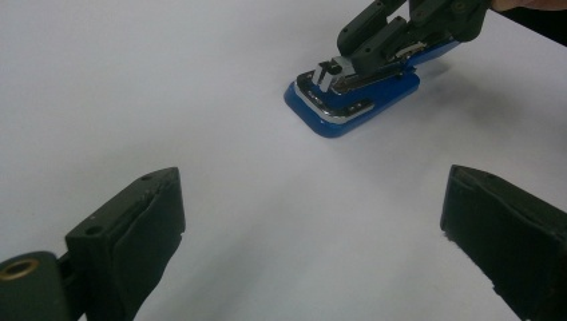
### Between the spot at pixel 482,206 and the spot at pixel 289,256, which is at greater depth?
the spot at pixel 289,256

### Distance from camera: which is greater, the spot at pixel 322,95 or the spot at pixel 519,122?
the spot at pixel 519,122

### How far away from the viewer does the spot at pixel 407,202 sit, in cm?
about 19.1 centimetres

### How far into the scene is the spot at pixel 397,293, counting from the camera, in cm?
about 15.2 centimetres

